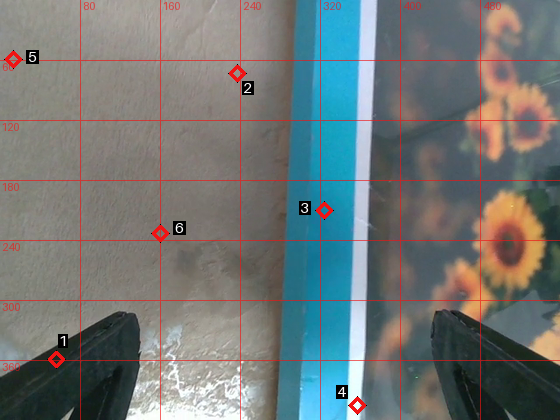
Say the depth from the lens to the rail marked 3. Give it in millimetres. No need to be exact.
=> 126 mm
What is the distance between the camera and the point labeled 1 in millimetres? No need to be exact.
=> 67 mm
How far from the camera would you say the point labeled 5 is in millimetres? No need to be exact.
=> 115 mm
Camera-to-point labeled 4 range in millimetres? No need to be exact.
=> 148 mm
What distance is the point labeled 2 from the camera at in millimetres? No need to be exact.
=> 142 mm
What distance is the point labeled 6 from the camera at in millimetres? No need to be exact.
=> 129 mm
